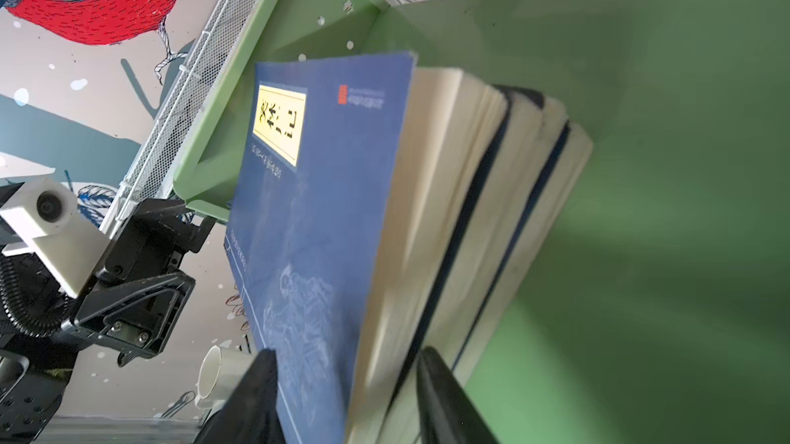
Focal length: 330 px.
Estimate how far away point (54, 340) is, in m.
0.305
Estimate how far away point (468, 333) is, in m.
0.108
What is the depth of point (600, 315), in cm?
9.5
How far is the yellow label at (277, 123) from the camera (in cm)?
16.0
